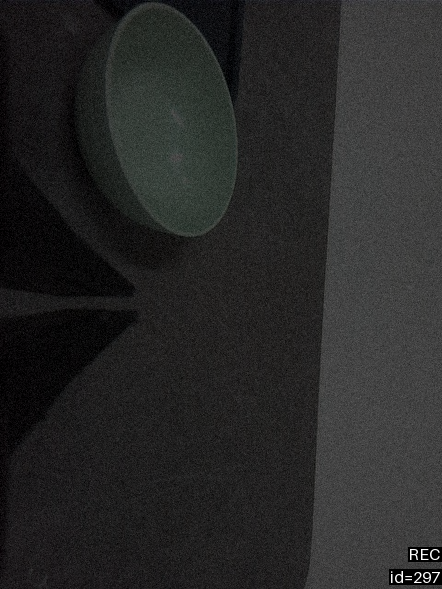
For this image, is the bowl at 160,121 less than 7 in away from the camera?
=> No
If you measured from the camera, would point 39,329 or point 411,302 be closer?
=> Point 39,329
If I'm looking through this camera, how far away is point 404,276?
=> 26 in
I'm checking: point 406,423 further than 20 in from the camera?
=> Yes
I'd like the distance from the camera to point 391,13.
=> 27 in
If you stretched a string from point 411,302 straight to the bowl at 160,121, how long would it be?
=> 19 in
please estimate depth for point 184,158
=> 13 in
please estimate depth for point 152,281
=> 13 in
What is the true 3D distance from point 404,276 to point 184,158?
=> 18 in
